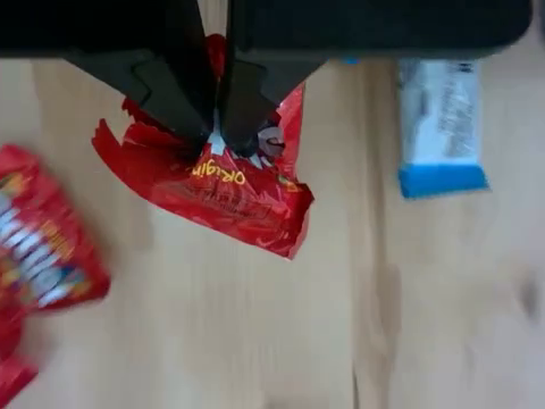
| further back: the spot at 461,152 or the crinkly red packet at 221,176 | the spot at 461,152 |
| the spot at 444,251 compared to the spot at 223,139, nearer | the spot at 223,139 |
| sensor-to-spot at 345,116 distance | 0.159 m |
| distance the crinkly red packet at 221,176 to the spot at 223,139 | 0.010 m |
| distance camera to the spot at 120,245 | 0.164 m |
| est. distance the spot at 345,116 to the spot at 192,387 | 0.146 m |
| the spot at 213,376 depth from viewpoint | 0.177 m |
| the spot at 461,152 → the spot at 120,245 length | 0.151 m |
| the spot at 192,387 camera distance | 0.178 m |
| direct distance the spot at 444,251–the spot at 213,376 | 0.124 m |
